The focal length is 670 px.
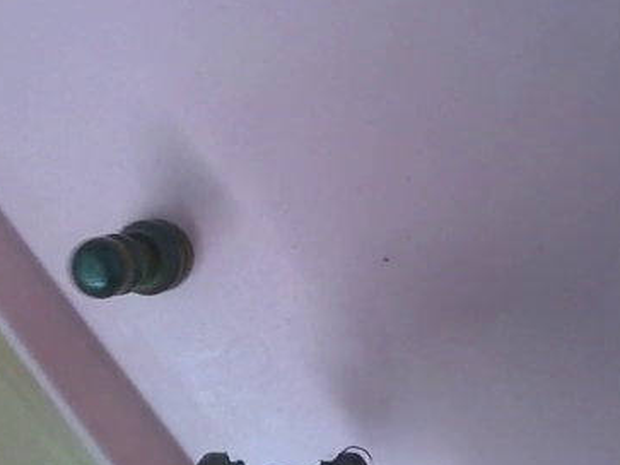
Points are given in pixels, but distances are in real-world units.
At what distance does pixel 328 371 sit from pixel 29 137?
0.081 m

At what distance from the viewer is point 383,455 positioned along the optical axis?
0.423 feet

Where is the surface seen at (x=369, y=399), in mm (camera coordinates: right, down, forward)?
(11, 32, 129)

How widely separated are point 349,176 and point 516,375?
4.8 cm

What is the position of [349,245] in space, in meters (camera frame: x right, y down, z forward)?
(0.007, 0.003, 0.128)

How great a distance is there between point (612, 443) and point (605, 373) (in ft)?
0.042

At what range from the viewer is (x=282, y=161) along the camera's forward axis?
0.427ft

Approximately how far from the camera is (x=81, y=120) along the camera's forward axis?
0.139 metres

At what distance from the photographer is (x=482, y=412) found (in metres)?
0.124

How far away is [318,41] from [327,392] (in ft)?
0.221

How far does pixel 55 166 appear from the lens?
141 mm

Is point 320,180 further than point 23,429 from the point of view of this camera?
No

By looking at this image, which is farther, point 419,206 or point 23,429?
point 23,429

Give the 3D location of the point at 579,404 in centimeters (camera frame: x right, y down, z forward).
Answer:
(4.8, 3.1, 12.0)

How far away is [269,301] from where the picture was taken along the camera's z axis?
132mm

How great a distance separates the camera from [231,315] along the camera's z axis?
0.441 ft

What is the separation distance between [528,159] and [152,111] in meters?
0.073

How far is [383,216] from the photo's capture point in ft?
0.415

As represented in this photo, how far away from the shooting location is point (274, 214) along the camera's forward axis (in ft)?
0.430

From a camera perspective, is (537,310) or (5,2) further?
(5,2)
